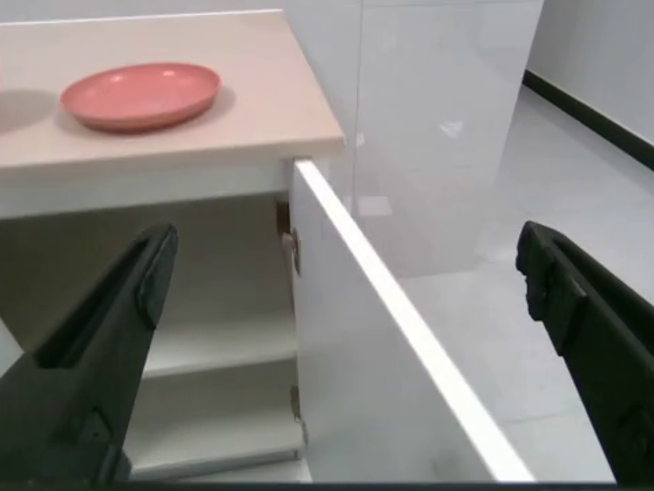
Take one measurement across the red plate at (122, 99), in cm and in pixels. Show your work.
Actual size ≈ 15.7 cm
Edge pixels: (63, 106), (219, 89)
Size in the image = √((219 - 63)² + (106 - 89)²) = 157 px
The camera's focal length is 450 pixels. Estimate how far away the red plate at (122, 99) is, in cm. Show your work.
Distance from the camera = focal length × actual size / size in the image = 450 × 15.7 / 157 = 45.0 cm
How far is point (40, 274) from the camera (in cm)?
77.7
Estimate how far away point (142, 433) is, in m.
0.83
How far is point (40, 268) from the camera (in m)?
0.78
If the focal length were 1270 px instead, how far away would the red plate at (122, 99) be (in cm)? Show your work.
Distance from the camera = focal length × actual size / size in the image = 1270 × 15.7 / 157 = 127.0 cm
